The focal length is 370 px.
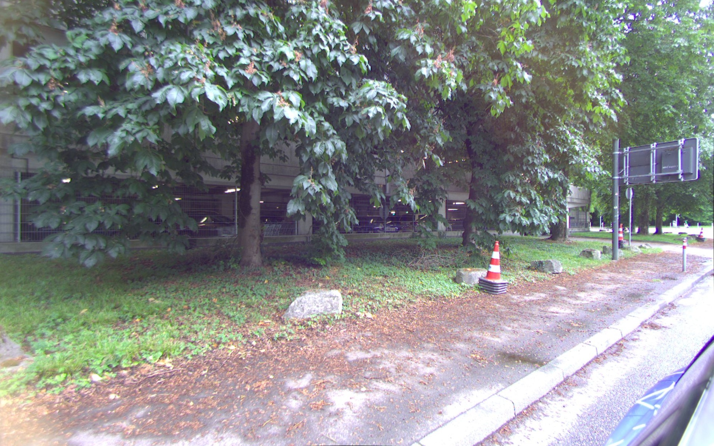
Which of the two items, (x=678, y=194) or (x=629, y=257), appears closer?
(x=629, y=257)

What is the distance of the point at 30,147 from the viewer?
157 inches

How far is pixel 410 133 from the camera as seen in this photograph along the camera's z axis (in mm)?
5589

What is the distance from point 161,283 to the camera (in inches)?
221

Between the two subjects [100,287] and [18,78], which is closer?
[18,78]

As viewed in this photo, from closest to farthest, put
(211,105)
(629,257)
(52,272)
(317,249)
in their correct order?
(211,105) < (52,272) < (317,249) < (629,257)

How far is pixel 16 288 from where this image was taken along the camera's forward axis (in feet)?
15.5

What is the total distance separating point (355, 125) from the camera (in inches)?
154

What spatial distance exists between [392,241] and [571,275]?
643 cm

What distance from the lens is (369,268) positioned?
8.03m

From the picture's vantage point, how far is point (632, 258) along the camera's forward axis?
1326 centimetres

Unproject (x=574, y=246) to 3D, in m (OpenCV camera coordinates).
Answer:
(9.41, 1.13, 15.63)

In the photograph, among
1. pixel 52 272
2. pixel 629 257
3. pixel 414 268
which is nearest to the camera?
pixel 52 272

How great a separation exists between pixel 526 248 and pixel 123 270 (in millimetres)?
13187

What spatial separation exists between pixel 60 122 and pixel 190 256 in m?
4.08

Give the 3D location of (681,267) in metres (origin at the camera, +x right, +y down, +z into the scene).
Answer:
(9.96, 1.41, 11.18)

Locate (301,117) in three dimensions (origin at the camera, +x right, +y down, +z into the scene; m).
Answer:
(-0.45, -0.86, 3.26)

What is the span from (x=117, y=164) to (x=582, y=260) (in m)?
13.6

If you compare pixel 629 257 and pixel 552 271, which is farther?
pixel 629 257

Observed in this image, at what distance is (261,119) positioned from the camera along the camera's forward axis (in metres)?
3.19

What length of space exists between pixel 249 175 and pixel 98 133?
3.63 m

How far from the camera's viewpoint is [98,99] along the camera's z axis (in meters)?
3.55

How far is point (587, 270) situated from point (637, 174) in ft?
16.8
